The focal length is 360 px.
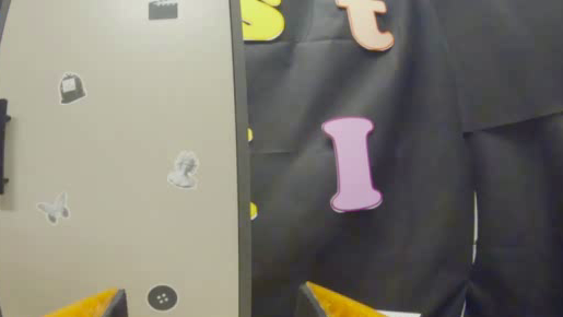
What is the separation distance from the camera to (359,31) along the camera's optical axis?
1076 mm

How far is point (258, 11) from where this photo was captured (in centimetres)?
103.3

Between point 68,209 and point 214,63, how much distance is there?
0.301 m

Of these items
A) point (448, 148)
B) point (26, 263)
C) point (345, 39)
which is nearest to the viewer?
point (26, 263)

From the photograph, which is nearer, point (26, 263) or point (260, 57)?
point (26, 263)

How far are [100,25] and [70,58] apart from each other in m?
0.072

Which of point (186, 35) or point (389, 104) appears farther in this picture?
point (389, 104)

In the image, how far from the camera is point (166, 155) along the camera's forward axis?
42.8cm

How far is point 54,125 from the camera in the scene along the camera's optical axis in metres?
0.401

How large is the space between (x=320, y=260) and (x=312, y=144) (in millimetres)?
417

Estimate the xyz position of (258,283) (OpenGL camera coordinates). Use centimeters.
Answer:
(-5.8, -44.2, -102.5)

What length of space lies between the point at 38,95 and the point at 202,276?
370 mm

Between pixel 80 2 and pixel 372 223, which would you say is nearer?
pixel 80 2

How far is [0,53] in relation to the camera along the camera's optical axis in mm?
391

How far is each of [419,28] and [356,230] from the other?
721 mm

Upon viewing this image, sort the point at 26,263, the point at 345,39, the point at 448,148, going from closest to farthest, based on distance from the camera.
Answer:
1. the point at 26,263
2. the point at 448,148
3. the point at 345,39

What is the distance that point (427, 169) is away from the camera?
2.931ft

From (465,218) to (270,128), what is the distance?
64.3 cm

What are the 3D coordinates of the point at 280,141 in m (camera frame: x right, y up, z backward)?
(-0.002, 0.058, -1.066)

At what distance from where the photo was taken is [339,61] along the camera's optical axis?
1091mm

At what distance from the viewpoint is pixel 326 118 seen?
1.094m

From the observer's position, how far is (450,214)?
2.737ft

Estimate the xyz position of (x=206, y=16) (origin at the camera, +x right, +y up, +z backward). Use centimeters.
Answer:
(-10.1, 23.3, -45.9)
